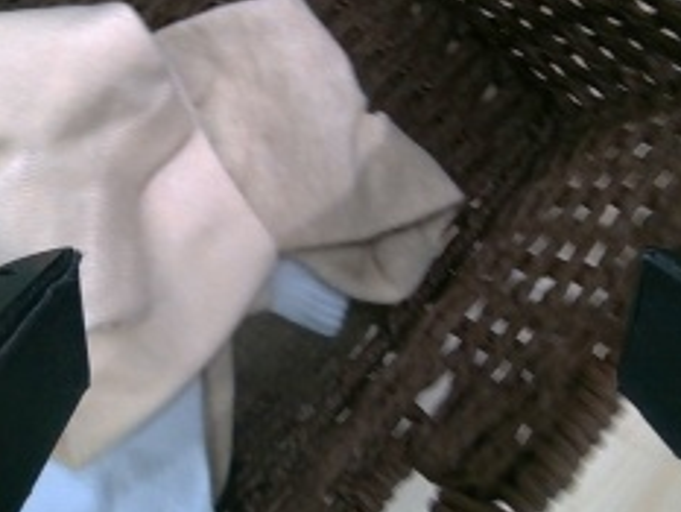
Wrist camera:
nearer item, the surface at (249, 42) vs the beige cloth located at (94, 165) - The beige cloth located at (94, 165).
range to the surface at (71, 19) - 14.8 centimeters.
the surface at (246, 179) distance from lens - 20.8 centimeters.
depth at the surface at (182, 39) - 19.6 centimeters.
